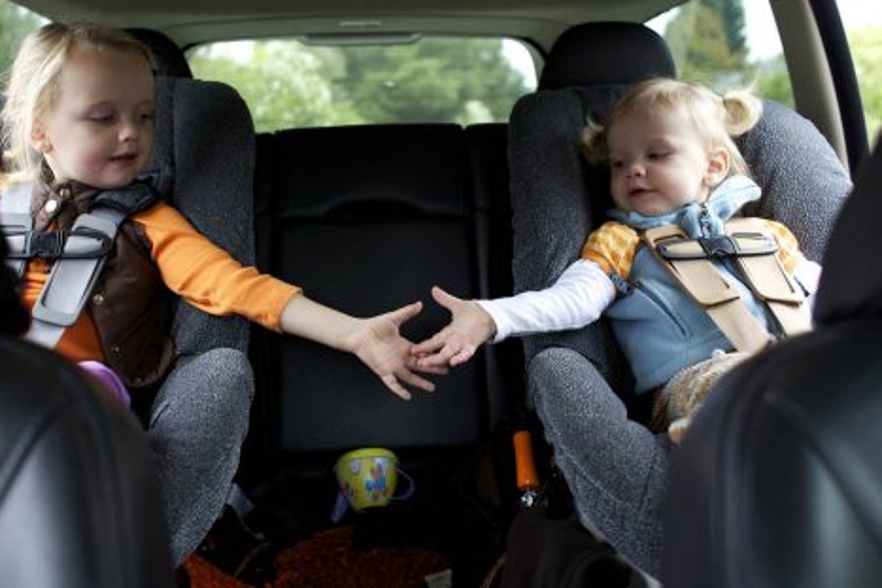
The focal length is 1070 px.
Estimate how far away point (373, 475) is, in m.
2.555
